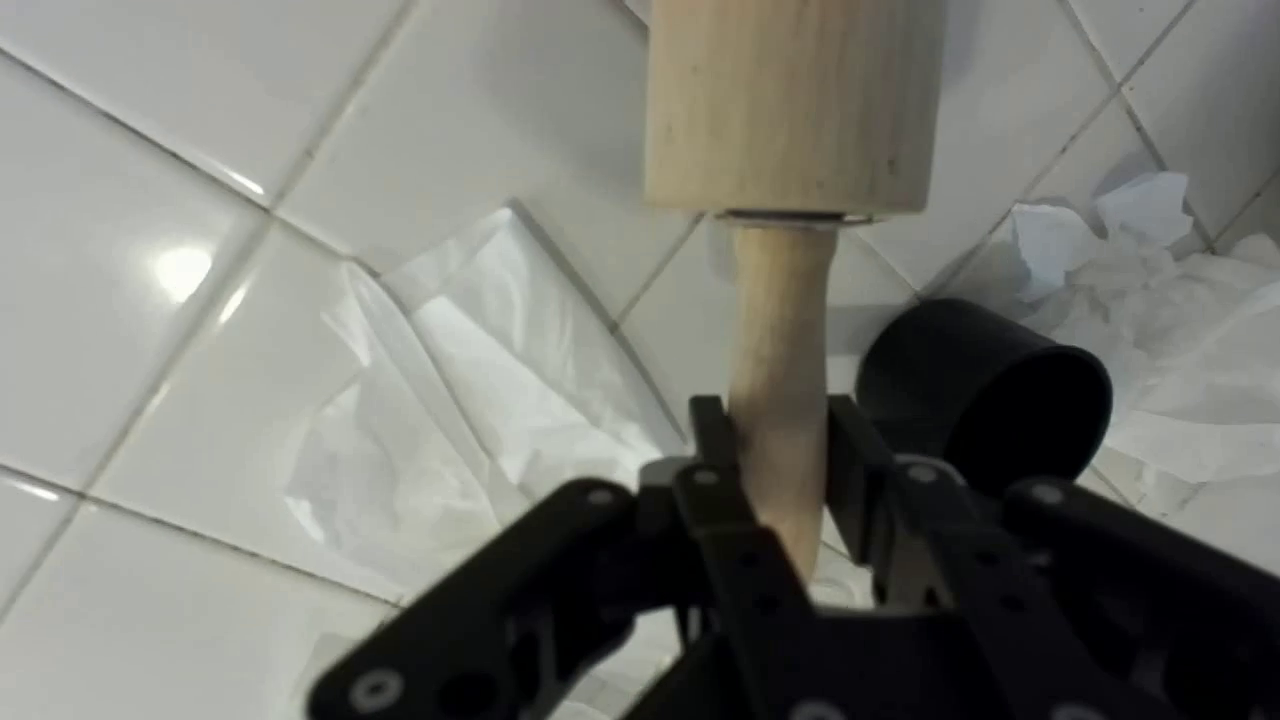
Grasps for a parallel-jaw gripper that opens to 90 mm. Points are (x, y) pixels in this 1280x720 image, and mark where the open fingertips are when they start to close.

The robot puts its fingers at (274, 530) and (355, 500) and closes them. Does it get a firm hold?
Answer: Yes

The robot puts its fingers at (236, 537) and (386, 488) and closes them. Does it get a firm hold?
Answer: Yes

